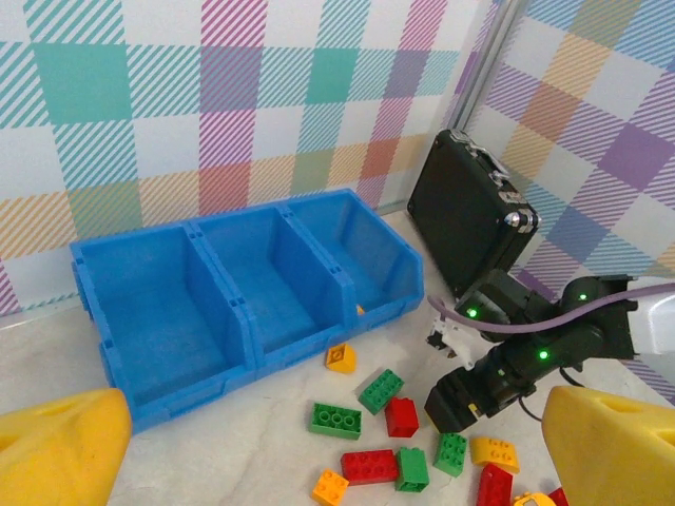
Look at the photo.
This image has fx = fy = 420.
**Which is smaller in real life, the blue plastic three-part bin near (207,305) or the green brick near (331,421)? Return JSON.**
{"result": "green brick"}

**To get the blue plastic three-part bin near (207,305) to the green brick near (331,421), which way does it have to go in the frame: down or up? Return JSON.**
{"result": "down"}

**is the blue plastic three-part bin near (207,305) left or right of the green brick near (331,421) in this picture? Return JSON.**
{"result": "left"}

